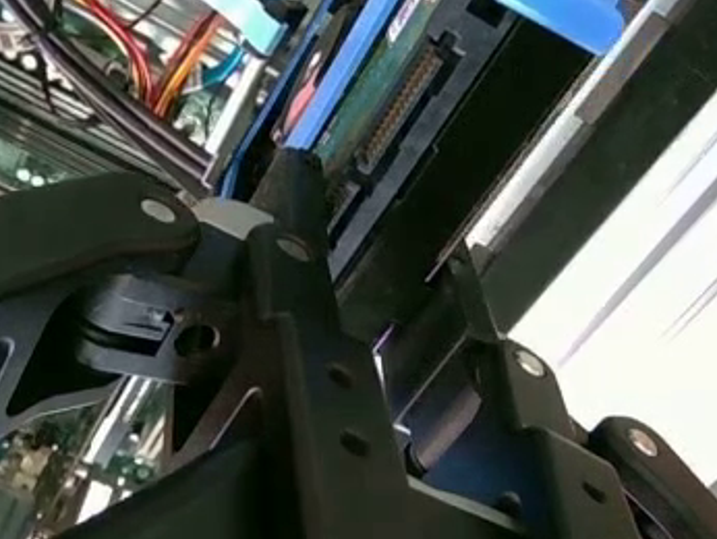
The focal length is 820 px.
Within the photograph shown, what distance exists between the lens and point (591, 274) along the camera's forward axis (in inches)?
17.40

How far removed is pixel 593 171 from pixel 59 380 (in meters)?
0.161

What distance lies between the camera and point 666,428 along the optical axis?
495 millimetres

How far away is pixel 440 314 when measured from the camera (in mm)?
141

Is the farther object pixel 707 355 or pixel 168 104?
pixel 707 355

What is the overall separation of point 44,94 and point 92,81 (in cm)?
7.1

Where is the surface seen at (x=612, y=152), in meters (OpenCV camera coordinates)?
(0.066, -0.031, 0.219)

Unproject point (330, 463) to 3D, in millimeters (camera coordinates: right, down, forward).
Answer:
(-3, 19, 78)

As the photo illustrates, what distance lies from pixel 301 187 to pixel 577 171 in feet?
0.359

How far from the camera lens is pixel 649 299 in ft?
1.475

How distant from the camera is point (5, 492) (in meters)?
0.437

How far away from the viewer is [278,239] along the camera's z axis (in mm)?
117

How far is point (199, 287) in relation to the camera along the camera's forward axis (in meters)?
0.111

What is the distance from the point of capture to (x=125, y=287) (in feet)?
0.337

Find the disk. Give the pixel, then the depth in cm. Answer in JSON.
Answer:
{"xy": [400, 83], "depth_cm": 14.1}

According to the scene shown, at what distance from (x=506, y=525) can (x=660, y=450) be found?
37mm

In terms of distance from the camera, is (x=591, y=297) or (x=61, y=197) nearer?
(x=61, y=197)
